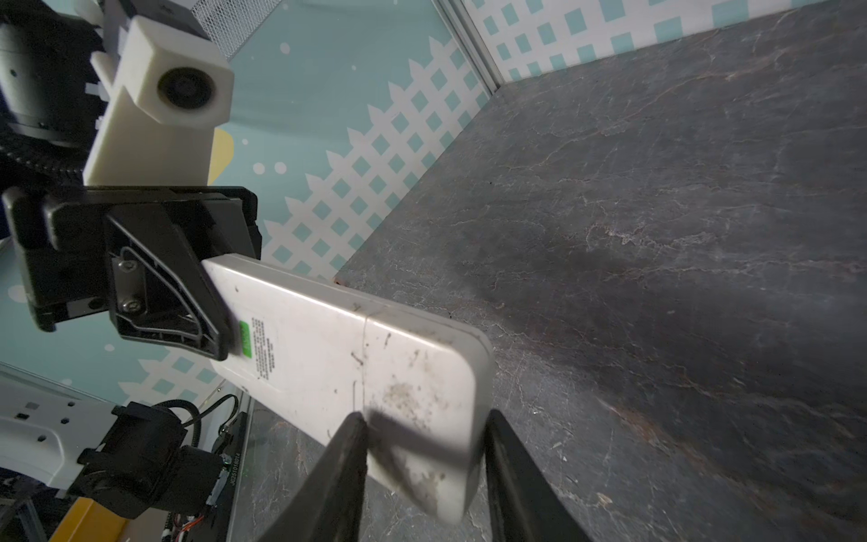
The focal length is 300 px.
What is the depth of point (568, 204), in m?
0.289
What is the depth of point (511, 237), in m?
0.316
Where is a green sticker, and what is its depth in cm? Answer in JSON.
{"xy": [245, 328], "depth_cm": 12.5}
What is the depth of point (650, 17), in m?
0.372
